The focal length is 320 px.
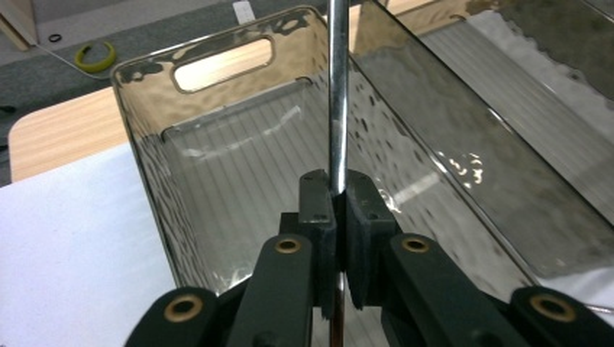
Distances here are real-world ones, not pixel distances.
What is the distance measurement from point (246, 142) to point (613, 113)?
1.032 ft

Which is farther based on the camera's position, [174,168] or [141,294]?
[174,168]

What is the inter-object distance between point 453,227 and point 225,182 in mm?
168

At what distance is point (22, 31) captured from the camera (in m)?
1.268

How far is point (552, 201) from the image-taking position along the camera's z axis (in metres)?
0.185

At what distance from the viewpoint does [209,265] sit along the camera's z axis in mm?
222

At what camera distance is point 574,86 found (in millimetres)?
285

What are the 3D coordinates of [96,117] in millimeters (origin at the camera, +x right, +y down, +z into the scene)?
(-201, -53, 297)

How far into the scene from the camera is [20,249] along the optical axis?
22.6 cm

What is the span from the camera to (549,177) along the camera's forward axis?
18.0 cm

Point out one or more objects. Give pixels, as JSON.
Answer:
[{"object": "thin shiny metal stick", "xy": [336, 93]}]

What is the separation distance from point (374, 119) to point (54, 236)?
25.1 cm

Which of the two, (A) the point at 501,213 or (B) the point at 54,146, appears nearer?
(A) the point at 501,213

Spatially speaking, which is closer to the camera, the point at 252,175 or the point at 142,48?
the point at 252,175

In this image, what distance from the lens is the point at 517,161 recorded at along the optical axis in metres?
0.195

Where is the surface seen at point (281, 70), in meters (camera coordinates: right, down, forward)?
(-0.023, -0.095, 0.286)

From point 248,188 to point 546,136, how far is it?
10.50 inches

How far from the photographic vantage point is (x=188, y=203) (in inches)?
9.59
